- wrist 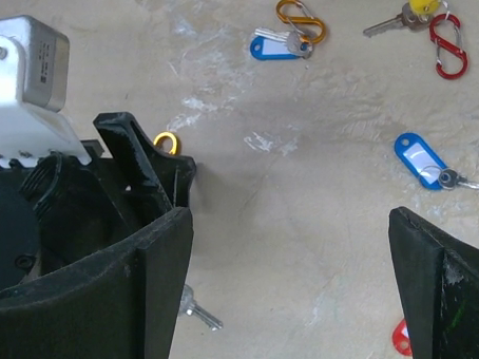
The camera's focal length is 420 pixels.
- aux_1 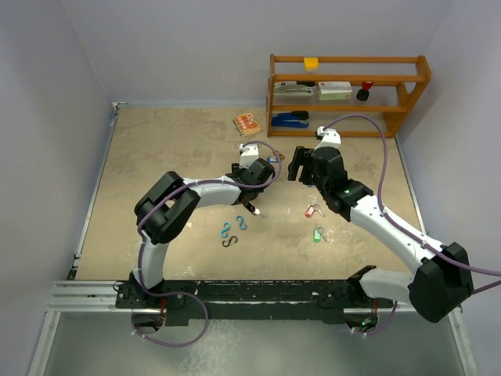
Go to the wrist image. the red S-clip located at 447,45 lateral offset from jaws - Right: 0.117 meters.
